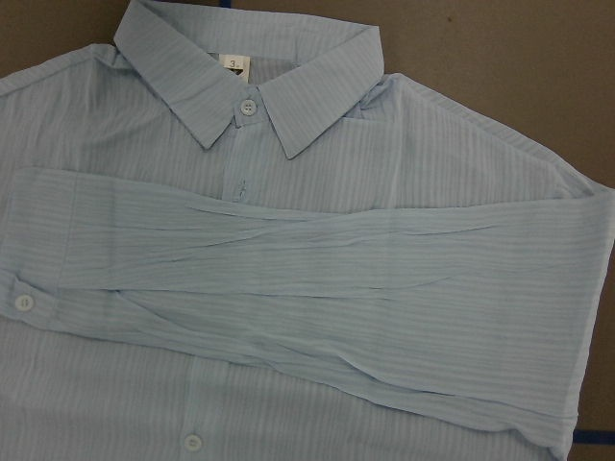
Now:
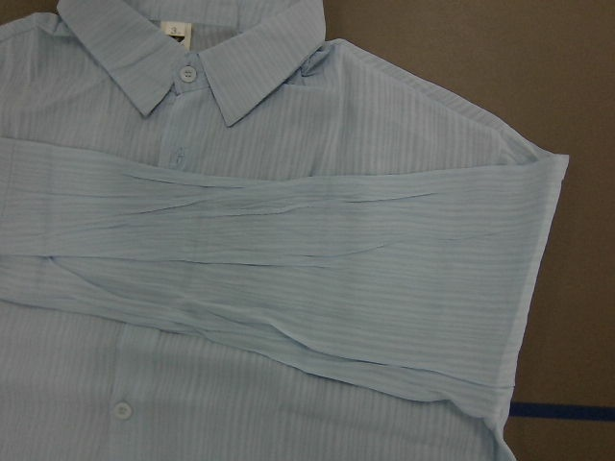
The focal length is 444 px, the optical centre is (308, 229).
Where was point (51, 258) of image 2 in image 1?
[118, 292]
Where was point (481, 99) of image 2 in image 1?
[537, 132]
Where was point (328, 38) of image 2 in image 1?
[386, 72]
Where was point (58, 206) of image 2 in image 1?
[122, 240]
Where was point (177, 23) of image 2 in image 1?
[235, 56]
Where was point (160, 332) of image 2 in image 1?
[229, 365]
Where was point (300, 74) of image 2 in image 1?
[359, 107]
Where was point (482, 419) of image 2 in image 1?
[549, 448]
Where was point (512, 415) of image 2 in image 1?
[575, 442]
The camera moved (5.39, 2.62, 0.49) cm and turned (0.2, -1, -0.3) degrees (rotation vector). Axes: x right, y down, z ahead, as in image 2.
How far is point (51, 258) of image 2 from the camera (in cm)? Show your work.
In image 1: (118, 292)
Lens distortion: small
With the camera's turn undone = (118, 292) rotated by (-0.2, 1, 0.3) degrees = (127, 292)
Parallax in x = 127 − 51 = 76 px
Pixels from centre = 127 − 308 = -181 px
Depth = (focal length × move right − pixels from centre × move ahead) ÷ parallax = (444 × 5.39 − (-181) × 0.49) ÷ 76 = (2393.16 − (-88.69)) ÷ 76 = 2481.85 ÷ 76 = 32.7 cm
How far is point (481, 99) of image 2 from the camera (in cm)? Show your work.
In image 1: (537, 132)
Lens distortion: small
With the camera's turn undone = (537, 132) rotated by (-0.2, 1, 0.3) degrees = (547, 134)
Parallax in x = 547 − 481 = 66 px
Pixels from centre = 547 − 308 = 239 px
Depth = (focal length × move right − pixels from centre × move ahead) ÷ parallax = (444 × 5.39 − 239 × 0.49) ÷ 66 = (2393.16 − 117.11) ÷ 66 = 2276.05 ÷ 66 = 34.5 cm
